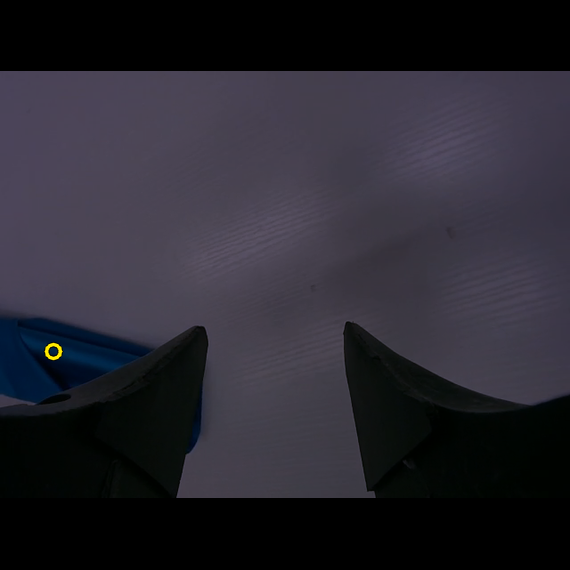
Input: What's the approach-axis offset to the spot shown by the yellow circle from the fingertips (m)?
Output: 0.077 metres
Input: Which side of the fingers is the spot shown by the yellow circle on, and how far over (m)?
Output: Left 0.205 metres
